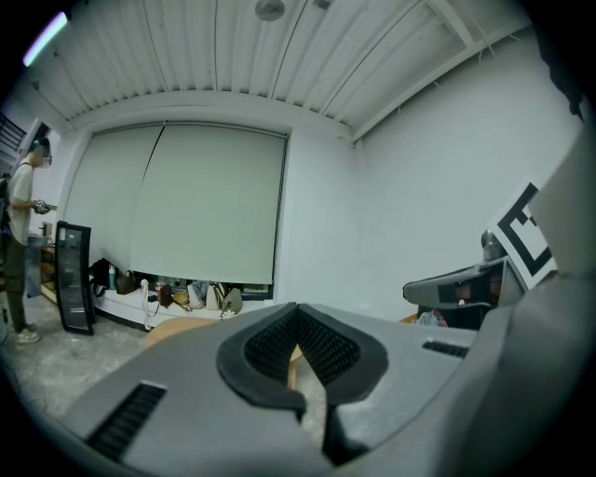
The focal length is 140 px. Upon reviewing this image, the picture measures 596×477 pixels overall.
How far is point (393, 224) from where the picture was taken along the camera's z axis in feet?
4.78

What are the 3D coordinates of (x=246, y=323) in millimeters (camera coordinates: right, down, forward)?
(-31, 53, 74)

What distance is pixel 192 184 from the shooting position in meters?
1.35

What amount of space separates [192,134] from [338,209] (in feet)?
7.26

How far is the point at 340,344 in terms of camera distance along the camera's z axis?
0.06 metres

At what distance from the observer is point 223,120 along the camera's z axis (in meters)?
1.47

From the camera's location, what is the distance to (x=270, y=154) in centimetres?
173.5

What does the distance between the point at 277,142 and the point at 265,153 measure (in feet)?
0.96

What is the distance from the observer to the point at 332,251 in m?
1.69

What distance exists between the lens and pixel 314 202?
1661 mm

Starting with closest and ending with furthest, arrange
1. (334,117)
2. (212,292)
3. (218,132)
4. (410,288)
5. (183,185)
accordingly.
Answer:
(410,288), (212,292), (183,185), (218,132), (334,117)

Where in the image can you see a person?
[20,243]

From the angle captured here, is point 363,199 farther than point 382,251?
Yes

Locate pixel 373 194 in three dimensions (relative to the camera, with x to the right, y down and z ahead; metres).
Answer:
(1.044, -0.581, 1.745)

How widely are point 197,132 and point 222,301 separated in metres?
2.12

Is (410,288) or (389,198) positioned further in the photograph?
(389,198)

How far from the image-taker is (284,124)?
1.63 m

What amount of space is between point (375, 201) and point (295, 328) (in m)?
2.00
